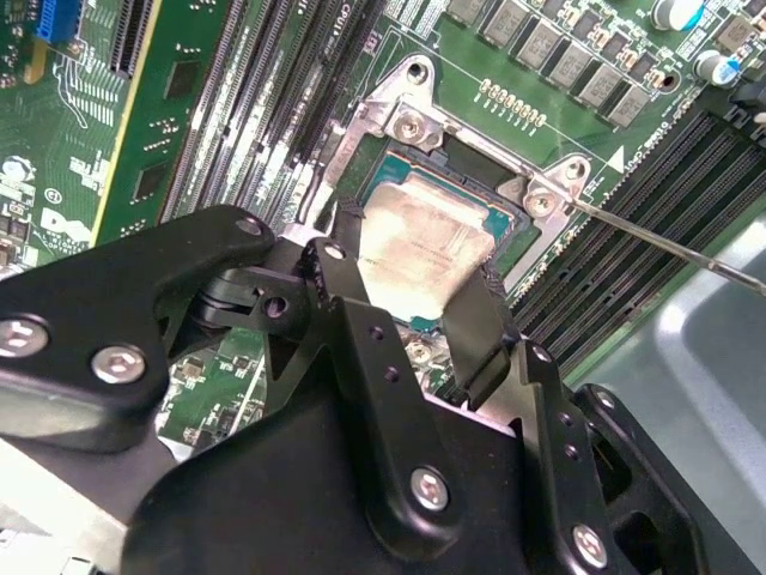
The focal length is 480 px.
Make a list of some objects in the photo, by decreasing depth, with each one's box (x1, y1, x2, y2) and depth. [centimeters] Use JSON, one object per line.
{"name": "green motherboard", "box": [0, 0, 766, 458], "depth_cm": 13.6}
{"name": "green RAM module", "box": [95, 0, 227, 243], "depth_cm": 10.8}

